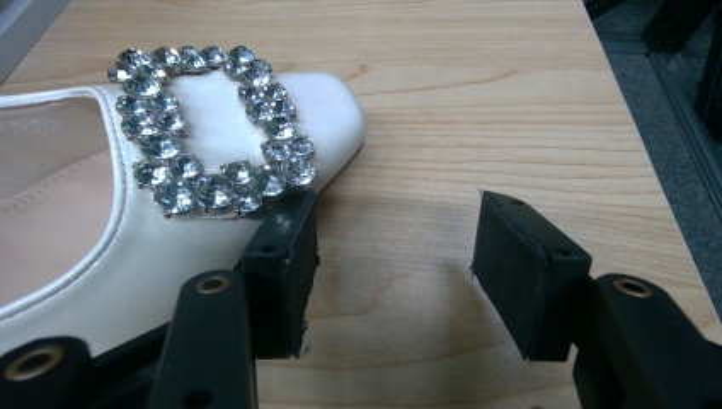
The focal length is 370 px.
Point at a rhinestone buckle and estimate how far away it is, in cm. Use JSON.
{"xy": [239, 190], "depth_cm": 9.5}
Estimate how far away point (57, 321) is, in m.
0.08
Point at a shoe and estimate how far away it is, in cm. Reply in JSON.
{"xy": [101, 259], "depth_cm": 8.4}
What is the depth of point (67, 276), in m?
0.08
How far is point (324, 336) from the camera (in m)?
0.11
